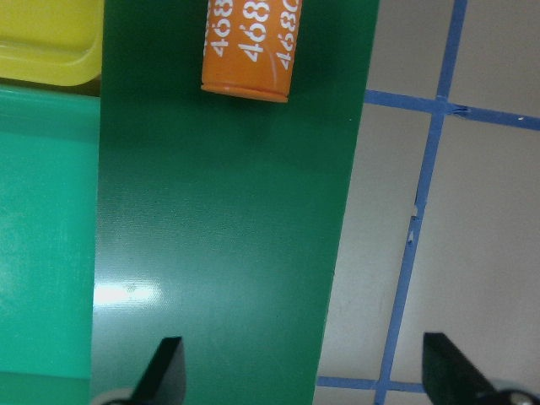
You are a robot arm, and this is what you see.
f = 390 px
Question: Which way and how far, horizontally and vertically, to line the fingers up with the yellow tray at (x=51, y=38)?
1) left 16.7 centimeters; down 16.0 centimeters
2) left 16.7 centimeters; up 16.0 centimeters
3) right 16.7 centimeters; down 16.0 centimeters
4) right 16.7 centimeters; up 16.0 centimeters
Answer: 2

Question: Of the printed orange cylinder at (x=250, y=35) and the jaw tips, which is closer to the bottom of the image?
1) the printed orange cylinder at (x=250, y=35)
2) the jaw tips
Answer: 2

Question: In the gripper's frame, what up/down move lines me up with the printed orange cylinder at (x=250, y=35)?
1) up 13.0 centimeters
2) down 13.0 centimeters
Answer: 1

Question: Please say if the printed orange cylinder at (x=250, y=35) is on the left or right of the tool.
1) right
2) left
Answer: 2

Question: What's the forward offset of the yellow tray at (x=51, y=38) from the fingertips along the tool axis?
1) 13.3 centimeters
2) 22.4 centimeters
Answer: 1

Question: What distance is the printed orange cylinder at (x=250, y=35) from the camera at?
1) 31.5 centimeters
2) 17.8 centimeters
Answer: 2

